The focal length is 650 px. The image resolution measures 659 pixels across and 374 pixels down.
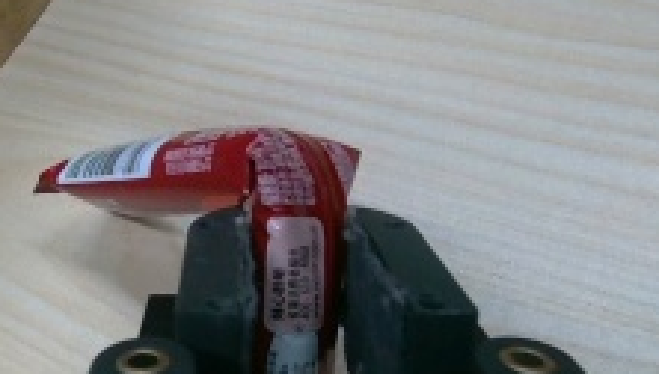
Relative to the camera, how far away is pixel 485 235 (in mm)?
147

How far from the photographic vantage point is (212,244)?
8.5 centimetres

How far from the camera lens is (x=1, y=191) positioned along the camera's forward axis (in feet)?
0.54

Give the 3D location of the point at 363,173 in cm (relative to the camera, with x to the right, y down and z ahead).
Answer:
(0.8, -0.3, 15.8)

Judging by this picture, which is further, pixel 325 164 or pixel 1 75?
pixel 1 75

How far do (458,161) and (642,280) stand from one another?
0.149 ft

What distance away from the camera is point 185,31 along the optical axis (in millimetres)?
189

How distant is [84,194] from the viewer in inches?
5.13

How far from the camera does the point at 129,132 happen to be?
17.1 centimetres

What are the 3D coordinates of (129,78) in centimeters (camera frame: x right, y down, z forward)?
(-5.8, -3.1, 18.1)

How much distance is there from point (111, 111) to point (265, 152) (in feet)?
0.33

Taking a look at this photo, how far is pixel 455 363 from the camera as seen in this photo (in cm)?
7.4

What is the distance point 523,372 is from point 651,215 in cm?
9.1

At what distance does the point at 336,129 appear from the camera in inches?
6.53

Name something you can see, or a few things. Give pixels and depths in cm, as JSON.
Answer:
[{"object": "packet", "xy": [206, 167], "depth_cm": 9.6}]

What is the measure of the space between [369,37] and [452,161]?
46 millimetres

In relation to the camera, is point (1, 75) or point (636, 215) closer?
point (636, 215)

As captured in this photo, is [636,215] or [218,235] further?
[636,215]
